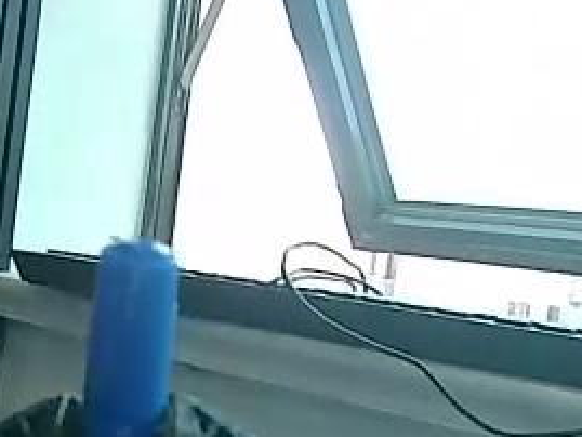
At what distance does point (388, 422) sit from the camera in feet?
1.73

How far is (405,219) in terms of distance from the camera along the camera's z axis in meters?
1.11

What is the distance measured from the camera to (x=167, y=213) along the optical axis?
2.932ft

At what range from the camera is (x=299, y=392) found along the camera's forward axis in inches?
22.26

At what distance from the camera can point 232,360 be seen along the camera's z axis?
22.64 inches

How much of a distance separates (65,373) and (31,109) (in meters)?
0.23

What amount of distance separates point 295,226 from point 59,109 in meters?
0.33

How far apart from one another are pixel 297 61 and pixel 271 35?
45 mm

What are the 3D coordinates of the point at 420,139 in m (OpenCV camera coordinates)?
(0.144, -0.088, 1.119)

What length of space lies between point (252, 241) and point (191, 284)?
1.362 feet

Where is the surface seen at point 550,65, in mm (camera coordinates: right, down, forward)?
(243, -144, 964)

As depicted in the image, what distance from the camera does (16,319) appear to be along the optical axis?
29.01 inches

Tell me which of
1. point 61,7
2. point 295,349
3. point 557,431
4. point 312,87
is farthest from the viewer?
point 312,87

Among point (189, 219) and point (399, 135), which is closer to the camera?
point (189, 219)

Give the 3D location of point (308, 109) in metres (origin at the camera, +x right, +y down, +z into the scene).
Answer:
(0.018, -0.118, 1.061)

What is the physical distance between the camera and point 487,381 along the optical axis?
0.47 m

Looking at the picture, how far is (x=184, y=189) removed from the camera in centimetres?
92.4

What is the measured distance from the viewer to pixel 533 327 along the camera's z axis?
0.47 m

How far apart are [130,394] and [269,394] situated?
1.526 feet

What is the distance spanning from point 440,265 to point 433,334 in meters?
0.61

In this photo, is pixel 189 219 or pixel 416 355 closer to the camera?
pixel 416 355

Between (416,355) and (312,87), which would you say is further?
(312,87)

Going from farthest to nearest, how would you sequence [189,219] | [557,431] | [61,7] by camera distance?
[189,219]
[61,7]
[557,431]
